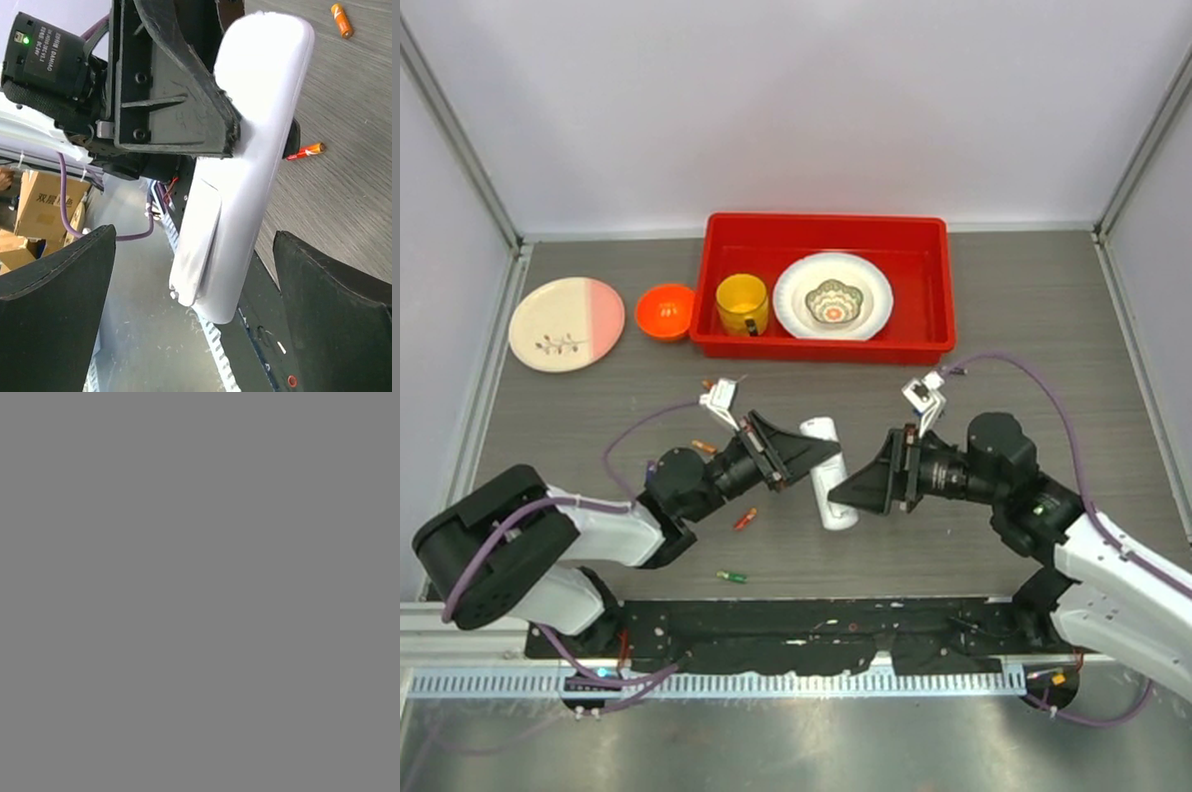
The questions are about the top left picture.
Prompt: Do we move right or left to line up with the remote control at (244,161)?
Response: Right

Prompt: how far forward along the approach axis is the remote control at (244,161) relative to the finger tips
In mm, please.
Response: About 8 mm

